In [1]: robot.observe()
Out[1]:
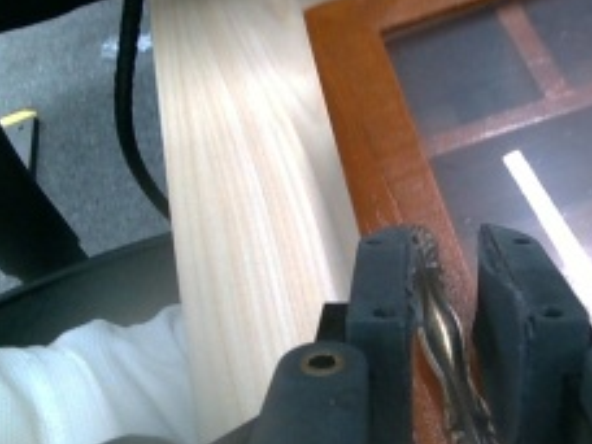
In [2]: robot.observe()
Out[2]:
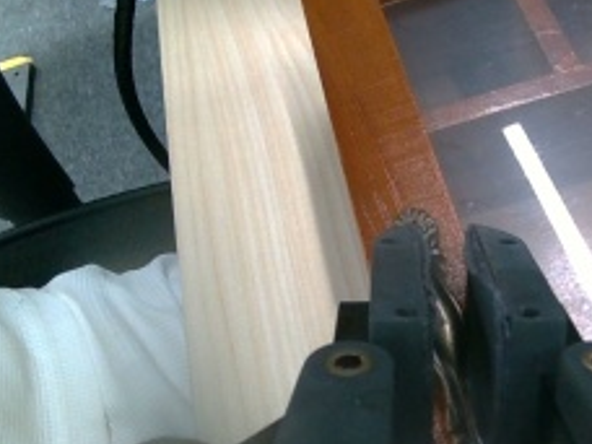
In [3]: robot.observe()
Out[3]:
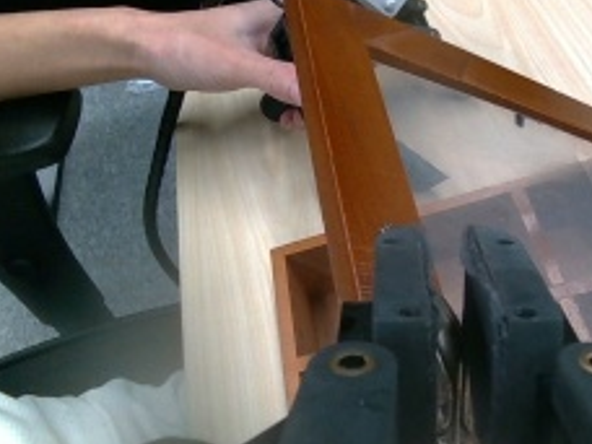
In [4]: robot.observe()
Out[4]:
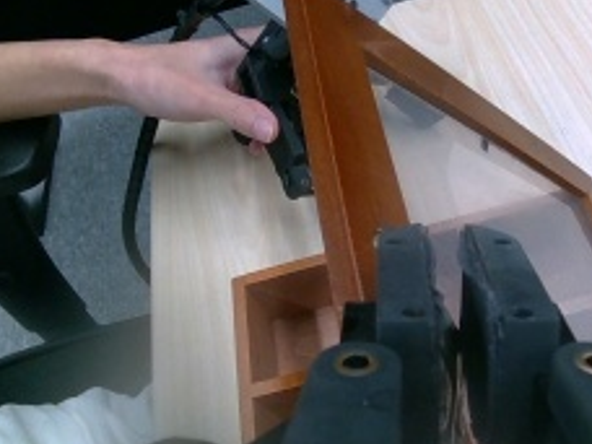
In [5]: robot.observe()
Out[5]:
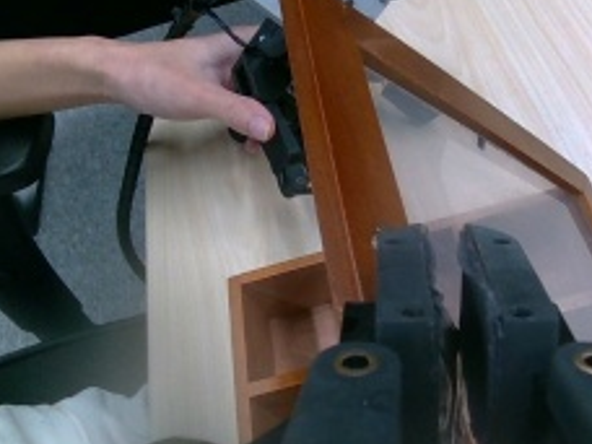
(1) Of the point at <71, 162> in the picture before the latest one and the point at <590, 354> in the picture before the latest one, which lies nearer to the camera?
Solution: The point at <590, 354> in the picture before the latest one.
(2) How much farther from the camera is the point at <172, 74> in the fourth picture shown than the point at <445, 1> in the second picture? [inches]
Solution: 6.3 inches.
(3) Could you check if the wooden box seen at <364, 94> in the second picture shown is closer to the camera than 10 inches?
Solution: Yes.
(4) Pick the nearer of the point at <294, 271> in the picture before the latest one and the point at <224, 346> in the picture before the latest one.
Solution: The point at <294, 271> in the picture before the latest one.
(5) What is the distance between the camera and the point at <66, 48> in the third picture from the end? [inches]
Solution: 14.7 inches.
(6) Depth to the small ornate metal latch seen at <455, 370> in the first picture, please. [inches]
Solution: 3.5 inches.
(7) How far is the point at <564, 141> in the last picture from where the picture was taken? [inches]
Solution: 14.4 inches.
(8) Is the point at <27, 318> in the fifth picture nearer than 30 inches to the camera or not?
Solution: Yes.
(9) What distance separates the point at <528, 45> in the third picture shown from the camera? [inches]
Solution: 15.6 inches.
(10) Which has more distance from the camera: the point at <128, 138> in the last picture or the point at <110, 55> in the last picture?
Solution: The point at <128, 138> in the last picture.
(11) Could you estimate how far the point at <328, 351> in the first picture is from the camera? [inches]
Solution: 2.9 inches.
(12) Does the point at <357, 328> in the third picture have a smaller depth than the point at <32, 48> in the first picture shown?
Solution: Yes.
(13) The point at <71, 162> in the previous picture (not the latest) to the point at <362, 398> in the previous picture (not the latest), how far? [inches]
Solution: 61.9 inches.
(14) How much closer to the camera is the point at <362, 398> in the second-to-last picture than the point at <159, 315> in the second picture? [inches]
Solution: 9.1 inches.
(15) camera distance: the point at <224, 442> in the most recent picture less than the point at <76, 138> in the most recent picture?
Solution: Yes.
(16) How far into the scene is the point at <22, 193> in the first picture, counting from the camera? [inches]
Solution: 16.8 inches.
